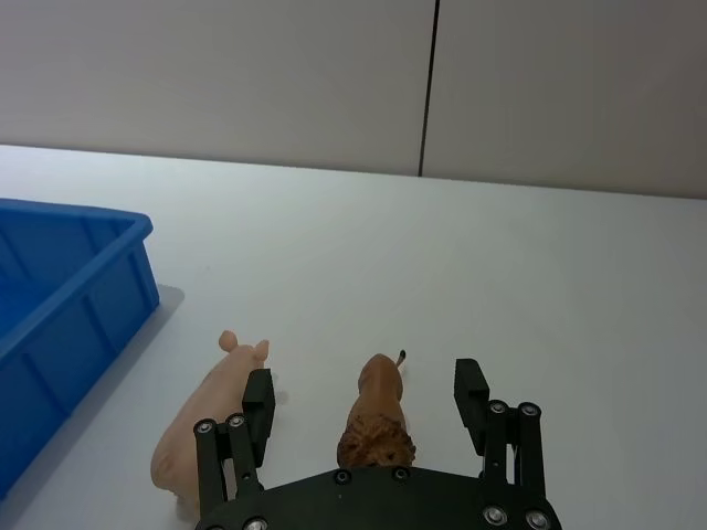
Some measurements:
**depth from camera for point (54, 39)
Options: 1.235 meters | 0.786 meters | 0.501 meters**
0.501 meters

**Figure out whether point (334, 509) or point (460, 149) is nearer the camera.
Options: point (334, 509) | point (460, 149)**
point (334, 509)

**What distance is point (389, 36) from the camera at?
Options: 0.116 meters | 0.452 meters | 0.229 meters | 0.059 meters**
0.452 meters

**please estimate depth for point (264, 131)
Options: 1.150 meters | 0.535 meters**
0.535 meters

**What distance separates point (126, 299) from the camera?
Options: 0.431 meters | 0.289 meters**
0.289 meters

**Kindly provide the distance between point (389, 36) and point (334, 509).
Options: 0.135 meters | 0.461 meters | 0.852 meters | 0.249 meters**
0.461 meters

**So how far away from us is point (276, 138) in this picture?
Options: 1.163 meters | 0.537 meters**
0.537 meters

